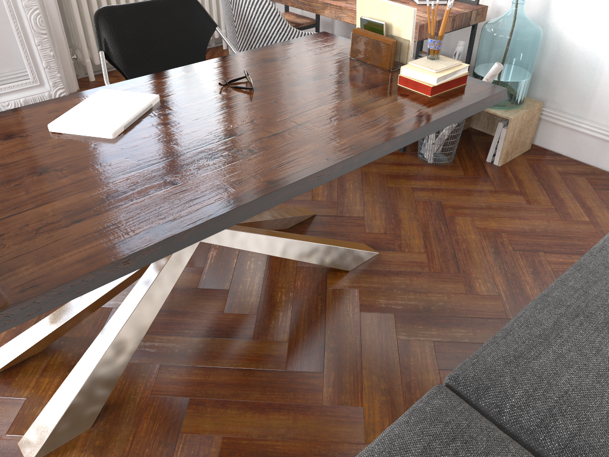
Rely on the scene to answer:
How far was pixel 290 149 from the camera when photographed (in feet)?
5.12

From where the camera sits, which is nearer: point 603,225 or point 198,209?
point 198,209

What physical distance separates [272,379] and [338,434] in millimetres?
302

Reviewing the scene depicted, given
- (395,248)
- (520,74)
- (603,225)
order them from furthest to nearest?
(520,74)
(603,225)
(395,248)

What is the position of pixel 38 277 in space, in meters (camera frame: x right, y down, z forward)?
(-0.55, 0.08, 1.09)

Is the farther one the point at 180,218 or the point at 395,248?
the point at 395,248

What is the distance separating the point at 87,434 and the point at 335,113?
1295 millimetres

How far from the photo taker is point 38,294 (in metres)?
1.05

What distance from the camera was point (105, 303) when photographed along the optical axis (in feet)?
6.92

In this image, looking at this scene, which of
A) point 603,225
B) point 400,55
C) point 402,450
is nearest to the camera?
point 402,450

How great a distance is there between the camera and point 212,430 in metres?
1.65

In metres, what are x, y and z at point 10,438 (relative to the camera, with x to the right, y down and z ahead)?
(-0.91, 0.61, 1.63)

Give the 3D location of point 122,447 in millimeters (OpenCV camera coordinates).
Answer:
(-555, 631, 1606)

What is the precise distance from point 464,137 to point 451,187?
2.12 feet

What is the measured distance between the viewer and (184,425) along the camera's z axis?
167 cm

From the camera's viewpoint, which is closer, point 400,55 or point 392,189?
point 400,55

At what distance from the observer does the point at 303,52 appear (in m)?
2.31

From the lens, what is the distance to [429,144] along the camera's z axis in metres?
2.98

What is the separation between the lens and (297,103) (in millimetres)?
1843

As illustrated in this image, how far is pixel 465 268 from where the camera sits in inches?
90.6

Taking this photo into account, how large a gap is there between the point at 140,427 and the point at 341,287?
0.94 metres

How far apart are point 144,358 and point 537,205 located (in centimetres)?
204

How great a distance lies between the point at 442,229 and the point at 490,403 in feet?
4.31
